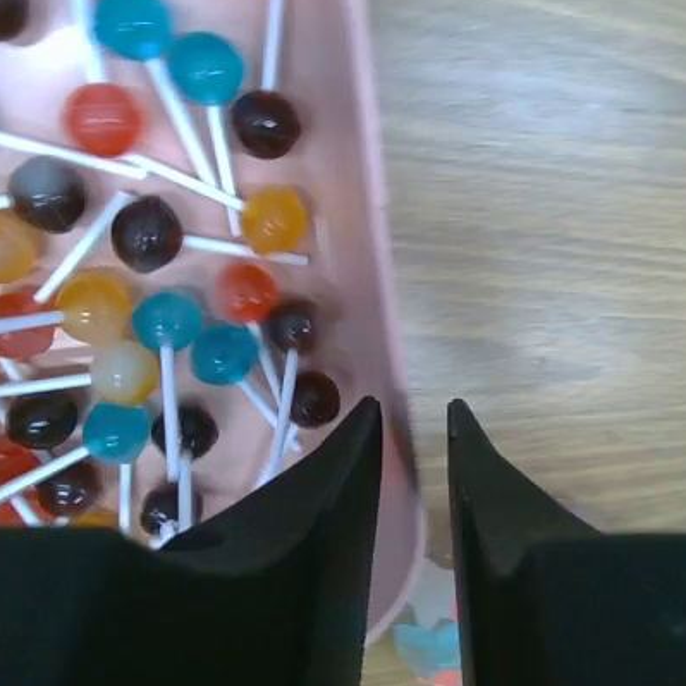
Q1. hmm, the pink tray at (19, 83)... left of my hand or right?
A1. left

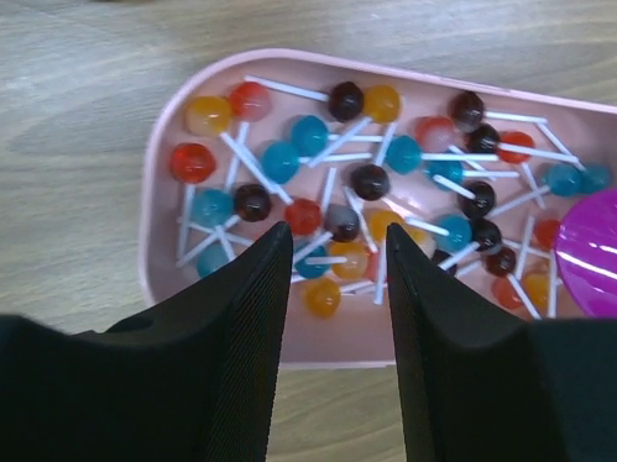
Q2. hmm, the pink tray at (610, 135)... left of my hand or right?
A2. right

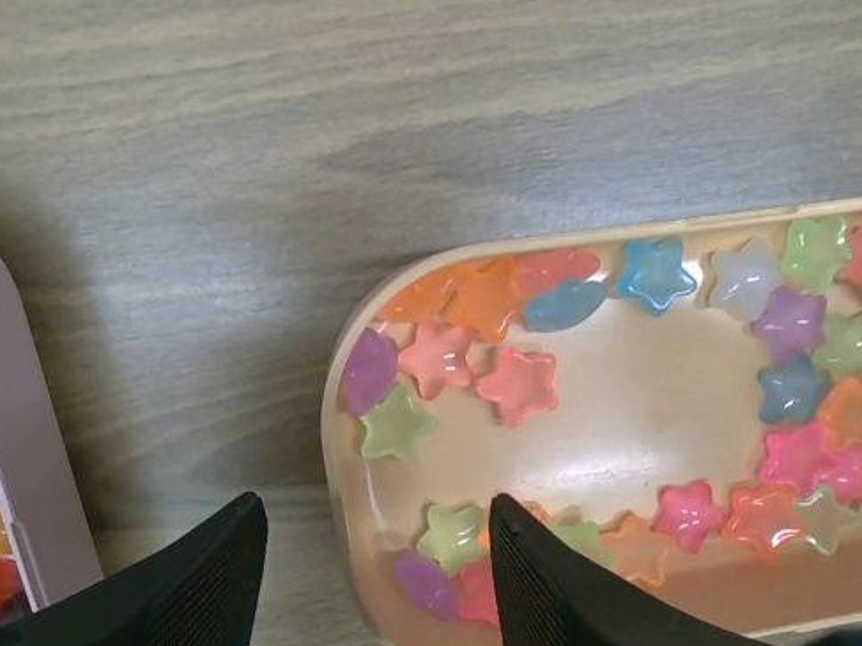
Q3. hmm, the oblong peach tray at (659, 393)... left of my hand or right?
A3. right

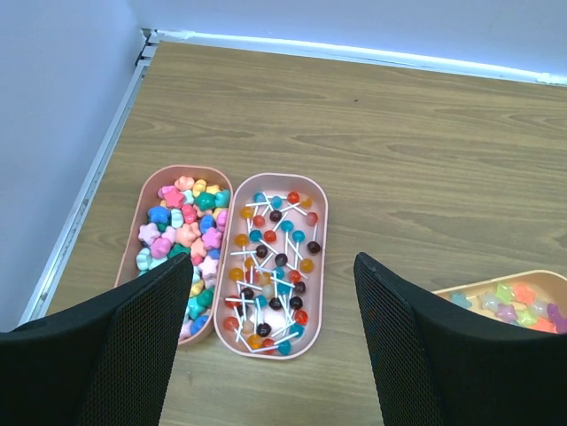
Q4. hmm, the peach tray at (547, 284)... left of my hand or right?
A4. right

